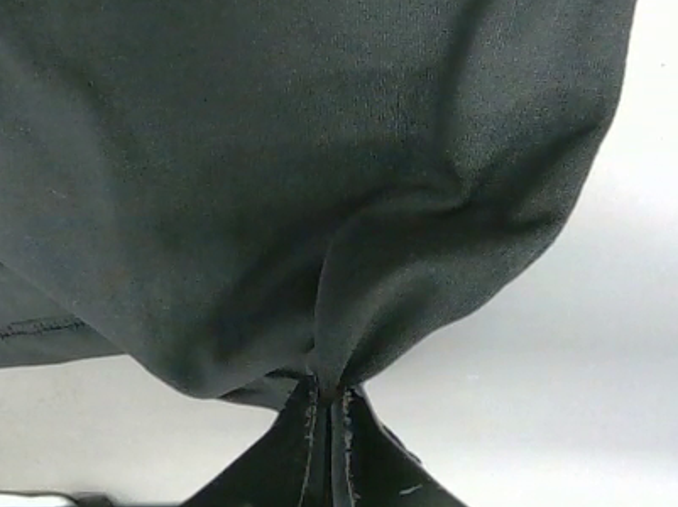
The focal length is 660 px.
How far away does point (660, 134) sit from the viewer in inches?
5.64

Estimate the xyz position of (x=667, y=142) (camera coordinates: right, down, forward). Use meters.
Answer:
(0.070, -0.024, 0.144)

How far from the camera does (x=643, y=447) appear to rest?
0.224 meters

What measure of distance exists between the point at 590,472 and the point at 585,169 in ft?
0.463

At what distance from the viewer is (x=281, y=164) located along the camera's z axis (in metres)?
0.156

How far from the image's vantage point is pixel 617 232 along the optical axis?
0.162 meters

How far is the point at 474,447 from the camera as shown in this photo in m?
0.231

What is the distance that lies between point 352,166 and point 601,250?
0.066 m

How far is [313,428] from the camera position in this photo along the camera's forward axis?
11.0 centimetres

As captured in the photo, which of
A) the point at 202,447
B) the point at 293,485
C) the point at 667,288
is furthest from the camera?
the point at 202,447

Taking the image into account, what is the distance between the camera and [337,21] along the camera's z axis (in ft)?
0.444

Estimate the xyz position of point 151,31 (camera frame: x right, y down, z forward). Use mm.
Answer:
(-39, -46, 140)

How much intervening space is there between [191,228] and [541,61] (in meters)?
0.091

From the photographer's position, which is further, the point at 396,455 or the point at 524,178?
the point at 524,178

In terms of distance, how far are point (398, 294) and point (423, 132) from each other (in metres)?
0.036

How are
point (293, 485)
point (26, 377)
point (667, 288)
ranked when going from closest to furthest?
1. point (293, 485)
2. point (667, 288)
3. point (26, 377)

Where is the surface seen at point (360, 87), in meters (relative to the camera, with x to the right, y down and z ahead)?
(0.005, -0.035, 0.144)

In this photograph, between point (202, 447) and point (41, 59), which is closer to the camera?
point (41, 59)

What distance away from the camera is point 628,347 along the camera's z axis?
189 millimetres

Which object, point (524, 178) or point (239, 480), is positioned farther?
point (524, 178)

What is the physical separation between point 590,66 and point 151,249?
112mm

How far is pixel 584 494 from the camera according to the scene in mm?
249

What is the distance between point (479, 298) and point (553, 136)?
0.042 metres
